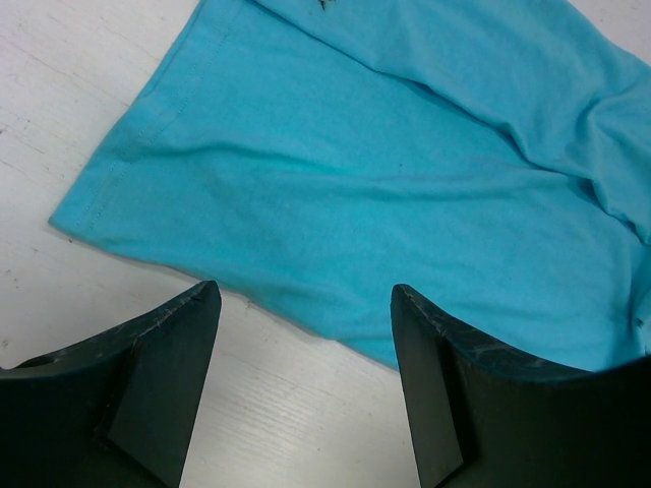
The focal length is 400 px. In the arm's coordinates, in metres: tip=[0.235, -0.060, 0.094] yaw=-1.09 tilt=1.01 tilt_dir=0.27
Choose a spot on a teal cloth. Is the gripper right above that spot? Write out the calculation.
Teal cloth: pixel (317, 155)
Where the gripper would land: (265, 289)
Offset right in the picture ≈ 0.030 m
Offset up in the picture ≈ 0.080 m
Picture right, in the arm's axes = (cos(yaw), sin(yaw)) = (cos(-1.09), sin(-1.09)) = (0.462, -0.887)
Picture up, in the arm's axes = (-sin(yaw), cos(yaw)) = (0.887, 0.462)
Move = offset right × picture right + offset up × picture up = 0.030 × (0.462, -0.887) + 0.080 × (0.887, 0.462) = (0.085, 0.010) m
Goal = tip + move = (0.235, -0.060) + (0.085, 0.010) = (0.320, -0.050) m
Distance to move = √(0.085² + 0.010²) = 0.086 m
Lined up (within 0.02 m)? 0.086 ≥ 0.02, so no
